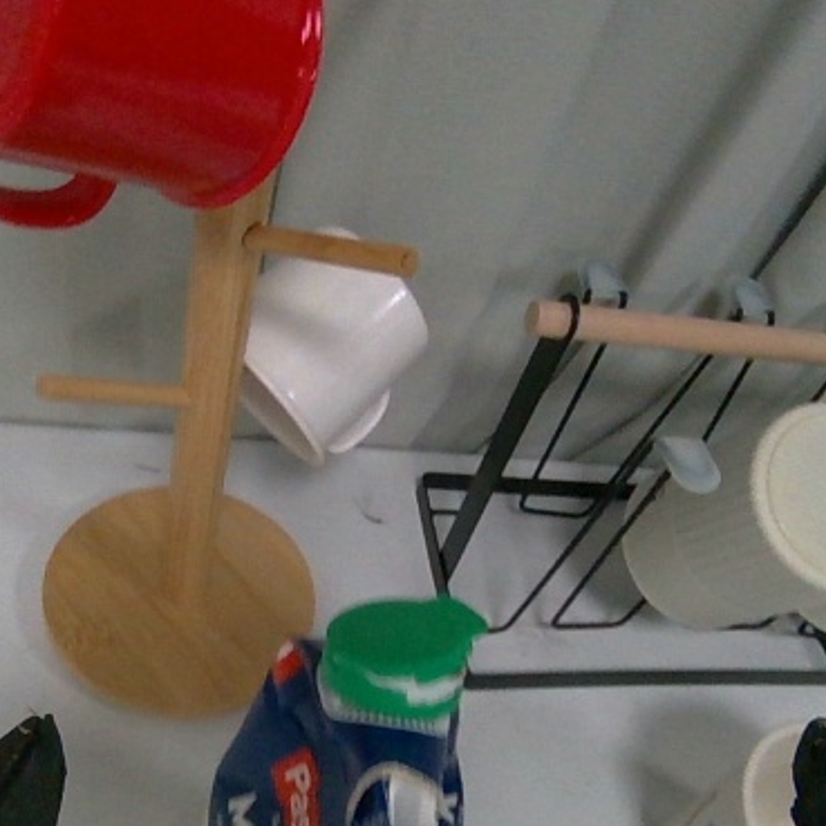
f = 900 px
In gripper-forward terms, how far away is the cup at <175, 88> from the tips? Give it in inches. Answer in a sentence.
For the fingertips to be even with the cup at <175, 88>, the arm must advance 5.3 inches.
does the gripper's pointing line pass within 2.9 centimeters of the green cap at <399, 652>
no
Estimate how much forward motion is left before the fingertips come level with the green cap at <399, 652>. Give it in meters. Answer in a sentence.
Measured along the approach axis, the fingertips are short of the green cap at <399, 652> by 0.069 meters.
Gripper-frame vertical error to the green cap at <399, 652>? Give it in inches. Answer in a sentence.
The TCP, moving up or down in gripper coordinates to center on the green cap at <399, 652>, needs to go 1.7 inches down.
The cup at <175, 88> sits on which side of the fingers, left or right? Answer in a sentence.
The cup at <175, 88> lies to the gripper's left.
